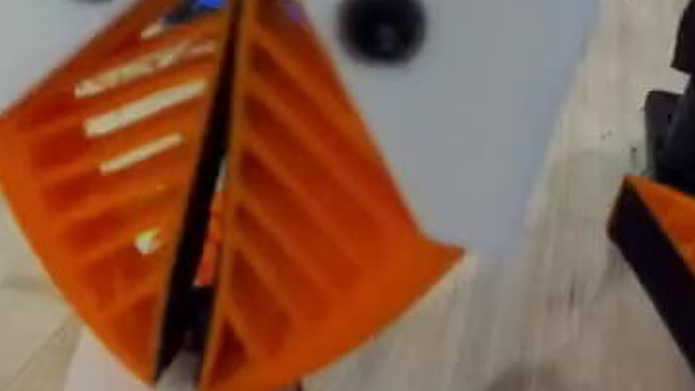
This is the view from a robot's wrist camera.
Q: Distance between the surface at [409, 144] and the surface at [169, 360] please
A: around 7.9 cm
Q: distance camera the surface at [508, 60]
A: around 10.3 cm
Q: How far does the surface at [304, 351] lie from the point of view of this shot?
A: around 13.7 cm
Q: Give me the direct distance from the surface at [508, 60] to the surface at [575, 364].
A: around 29.8 cm
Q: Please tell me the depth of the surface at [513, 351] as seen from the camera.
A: around 37.0 cm
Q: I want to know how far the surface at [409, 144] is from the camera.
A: around 11.0 cm
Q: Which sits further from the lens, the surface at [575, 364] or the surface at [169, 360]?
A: the surface at [575, 364]
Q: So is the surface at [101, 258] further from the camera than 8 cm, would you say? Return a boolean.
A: true
